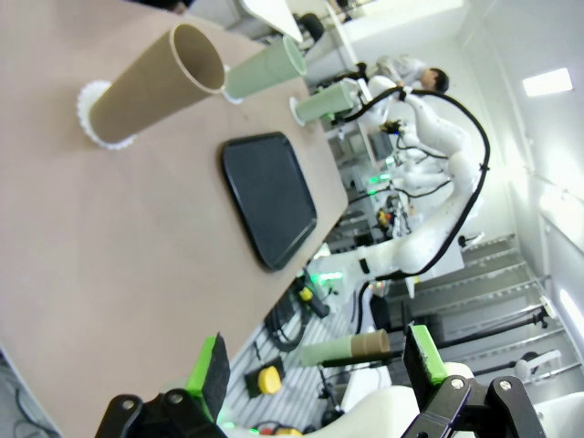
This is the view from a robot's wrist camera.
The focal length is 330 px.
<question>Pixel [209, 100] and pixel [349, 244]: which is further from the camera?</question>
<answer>pixel [349, 244]</answer>
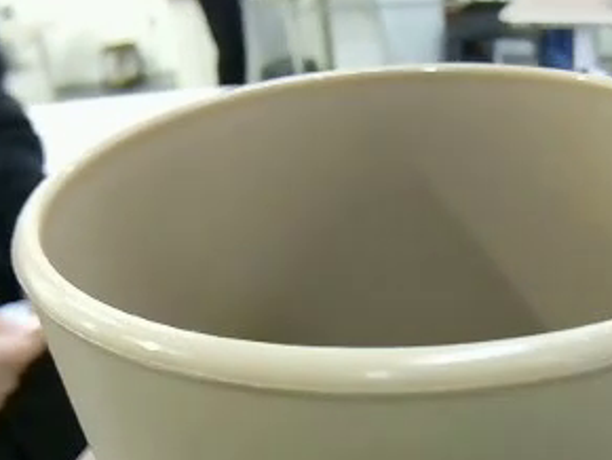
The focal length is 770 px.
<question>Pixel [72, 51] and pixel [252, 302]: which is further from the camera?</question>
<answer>pixel [72, 51]</answer>
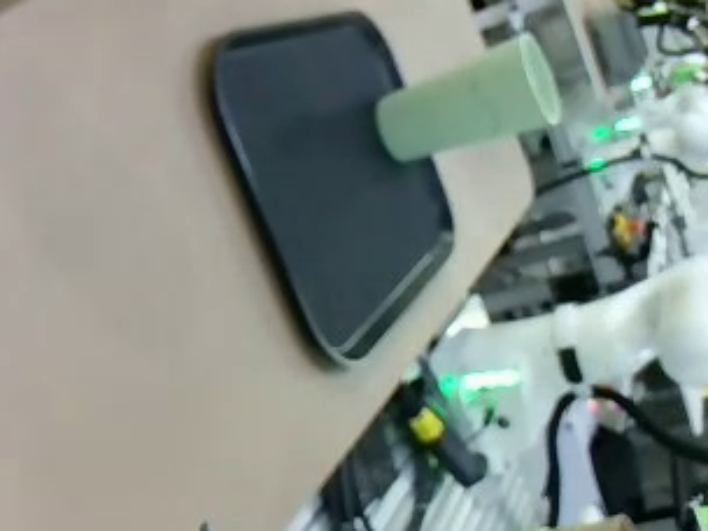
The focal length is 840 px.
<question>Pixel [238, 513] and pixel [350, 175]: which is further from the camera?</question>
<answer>pixel [350, 175]</answer>
